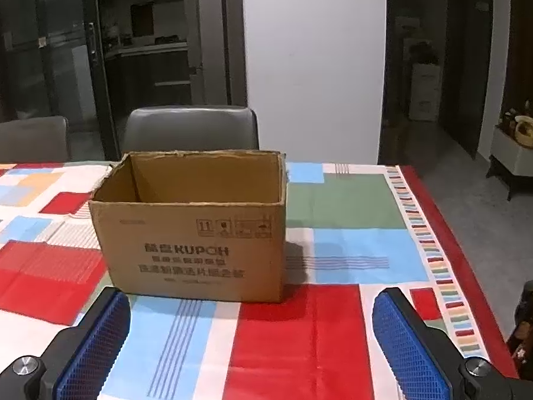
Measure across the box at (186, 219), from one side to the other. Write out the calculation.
True span ≈ 20.5 cm
Edges: (185, 297), (188, 152)
Span in pixels = √((188 - 185)² + (297 - 152)²) = 145 px
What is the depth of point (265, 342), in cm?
40.0
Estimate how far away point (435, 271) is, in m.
0.48
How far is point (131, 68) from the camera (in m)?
3.50
